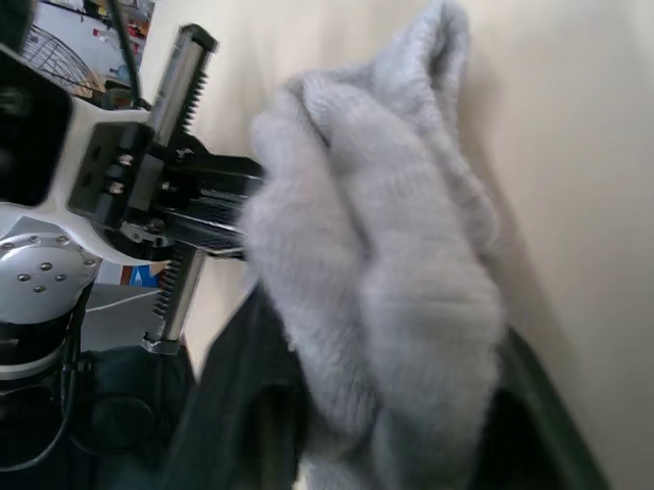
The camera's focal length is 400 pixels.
Q1. Please tell me the depth of the point at [605, 85] as seen from the camera. [inches]
A1. 3.2 inches

Q2. Please tell me the depth of the point at [149, 223] as seen from the camera. [inches]
A2. 5.3 inches

Q3. Please tell me the depth of the point at [332, 321] as seen from the camera. [inches]
A3. 2.4 inches

Q4. Please tell me the depth of the point at [182, 29] as seen from the camera. [inches]
A4. 5.6 inches

Q5. Please tell me the depth of the point at [63, 296] as seen from the camera. [inches]
A5. 9.5 inches

